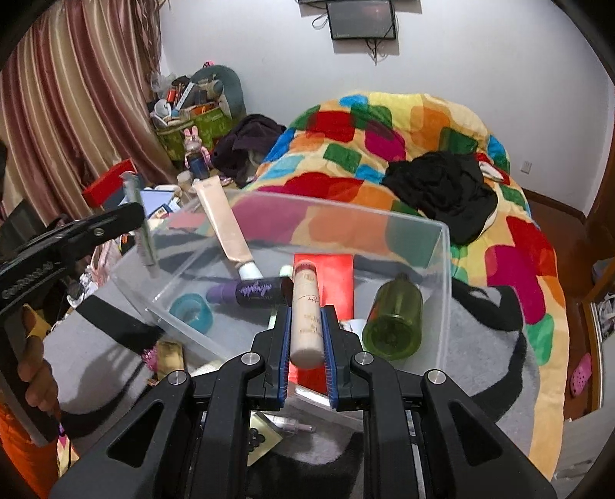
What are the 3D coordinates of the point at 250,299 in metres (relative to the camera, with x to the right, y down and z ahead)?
(-0.041, 0.036, 0.186)

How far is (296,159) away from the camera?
0.613 m

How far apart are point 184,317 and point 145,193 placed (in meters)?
0.840

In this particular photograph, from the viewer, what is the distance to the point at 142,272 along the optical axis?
195 millimetres

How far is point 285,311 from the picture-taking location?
0.372 ft

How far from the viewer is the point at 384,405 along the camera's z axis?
0.055m

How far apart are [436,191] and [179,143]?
1766 mm

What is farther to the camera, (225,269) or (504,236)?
(504,236)

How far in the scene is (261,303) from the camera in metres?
0.184

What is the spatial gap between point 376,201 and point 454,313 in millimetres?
295

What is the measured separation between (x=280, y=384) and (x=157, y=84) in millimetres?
2286

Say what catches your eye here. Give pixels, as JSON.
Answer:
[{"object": "curtain", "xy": [73, 107]}]

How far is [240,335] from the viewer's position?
0.199 meters

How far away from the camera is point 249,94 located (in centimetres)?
149.1

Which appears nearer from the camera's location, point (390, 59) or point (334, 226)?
point (334, 226)

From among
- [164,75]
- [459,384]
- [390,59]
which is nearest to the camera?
[459,384]

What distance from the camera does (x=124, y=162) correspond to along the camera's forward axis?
83.1 centimetres

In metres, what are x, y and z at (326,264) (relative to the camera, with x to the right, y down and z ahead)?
(0.022, 0.009, 0.214)
